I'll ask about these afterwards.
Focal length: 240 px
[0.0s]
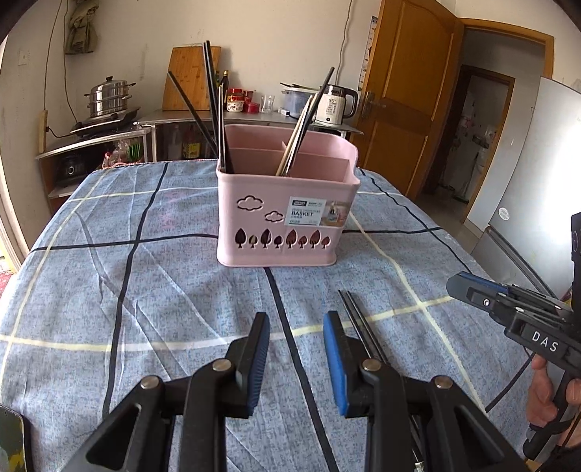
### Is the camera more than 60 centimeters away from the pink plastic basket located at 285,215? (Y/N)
N.

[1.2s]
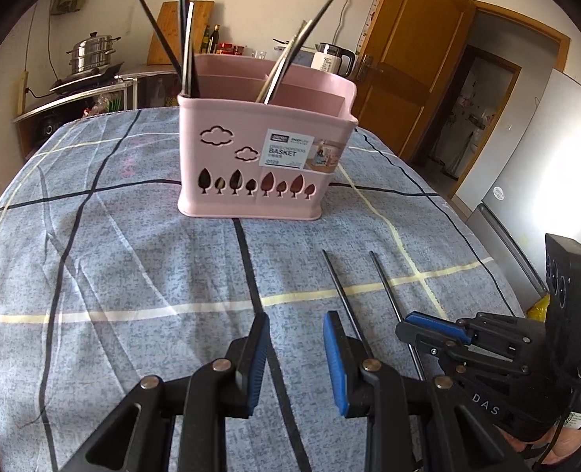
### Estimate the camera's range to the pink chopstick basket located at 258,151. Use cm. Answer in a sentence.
The distance from the camera to the pink chopstick basket located at 258,151 is 18.8 centimeters.

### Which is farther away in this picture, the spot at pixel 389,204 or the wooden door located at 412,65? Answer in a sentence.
Between the spot at pixel 389,204 and the wooden door located at 412,65, the one lying at greater depth is the wooden door located at 412,65.

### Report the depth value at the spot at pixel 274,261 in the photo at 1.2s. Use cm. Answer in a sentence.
The distance from the camera to the spot at pixel 274,261 in the photo at 1.2s is 19.4 centimeters.

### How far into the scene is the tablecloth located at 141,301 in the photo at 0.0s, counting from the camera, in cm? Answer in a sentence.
The z-distance from the camera to the tablecloth located at 141,301 in the photo at 0.0s is 20.1 centimeters.

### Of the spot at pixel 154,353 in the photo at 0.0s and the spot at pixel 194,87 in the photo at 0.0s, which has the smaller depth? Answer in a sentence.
Between the spot at pixel 154,353 in the photo at 0.0s and the spot at pixel 194,87 in the photo at 0.0s, the one closer to the camera is the spot at pixel 154,353 in the photo at 0.0s.

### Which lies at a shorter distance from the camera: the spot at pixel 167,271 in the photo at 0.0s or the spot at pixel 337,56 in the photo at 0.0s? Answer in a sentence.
Depth-wise, of the spot at pixel 167,271 in the photo at 0.0s and the spot at pixel 337,56 in the photo at 0.0s, the nearer is the spot at pixel 167,271 in the photo at 0.0s.

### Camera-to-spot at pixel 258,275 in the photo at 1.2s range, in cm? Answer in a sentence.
From where the picture was taken, the spot at pixel 258,275 in the photo at 1.2s is about 18.2 centimeters away.

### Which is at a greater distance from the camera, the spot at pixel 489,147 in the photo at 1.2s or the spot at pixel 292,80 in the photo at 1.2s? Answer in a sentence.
Between the spot at pixel 489,147 in the photo at 1.2s and the spot at pixel 292,80 in the photo at 1.2s, the object deeper in the scene is the spot at pixel 489,147 in the photo at 1.2s.

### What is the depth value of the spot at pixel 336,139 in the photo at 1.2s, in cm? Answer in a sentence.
The z-distance from the camera to the spot at pixel 336,139 in the photo at 1.2s is 19.2 centimeters.

